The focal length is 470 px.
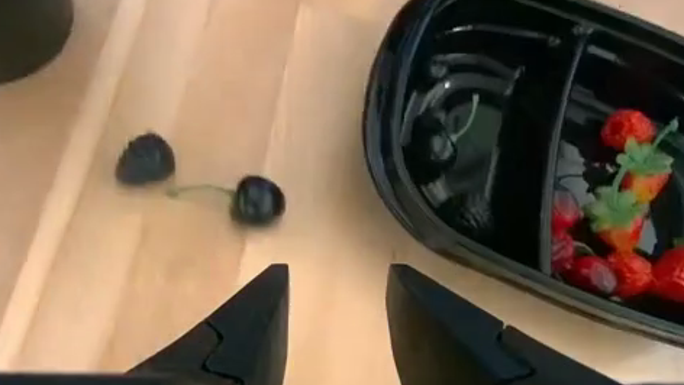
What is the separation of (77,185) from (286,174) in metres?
0.10

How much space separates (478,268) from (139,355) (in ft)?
0.49

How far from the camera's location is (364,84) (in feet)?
0.86

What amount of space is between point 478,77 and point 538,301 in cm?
12.7

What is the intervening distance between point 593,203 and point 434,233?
0.387ft

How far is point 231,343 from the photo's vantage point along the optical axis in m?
0.07

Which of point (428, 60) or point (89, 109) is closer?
point (89, 109)

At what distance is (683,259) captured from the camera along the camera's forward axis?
253mm

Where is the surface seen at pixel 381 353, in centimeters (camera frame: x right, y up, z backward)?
(1.8, -7.7, -22.3)

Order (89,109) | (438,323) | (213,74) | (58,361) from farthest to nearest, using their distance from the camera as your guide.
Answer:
(213,74) → (89,109) → (58,361) → (438,323)

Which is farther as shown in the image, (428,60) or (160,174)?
(428,60)

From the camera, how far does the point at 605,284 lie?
0.24 m

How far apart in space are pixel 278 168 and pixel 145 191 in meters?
0.07

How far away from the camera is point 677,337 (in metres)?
0.21

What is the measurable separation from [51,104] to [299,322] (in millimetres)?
159

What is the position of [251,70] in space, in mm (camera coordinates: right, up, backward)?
(-49, 65, -248)

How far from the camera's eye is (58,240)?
0.652 feet

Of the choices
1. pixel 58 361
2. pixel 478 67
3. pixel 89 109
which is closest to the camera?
pixel 58 361

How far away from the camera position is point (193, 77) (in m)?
0.24

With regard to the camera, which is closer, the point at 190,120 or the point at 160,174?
the point at 160,174

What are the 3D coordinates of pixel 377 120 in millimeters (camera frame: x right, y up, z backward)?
(15, 31, -209)

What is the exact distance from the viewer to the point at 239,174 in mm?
230

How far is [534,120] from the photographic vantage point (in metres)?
0.26
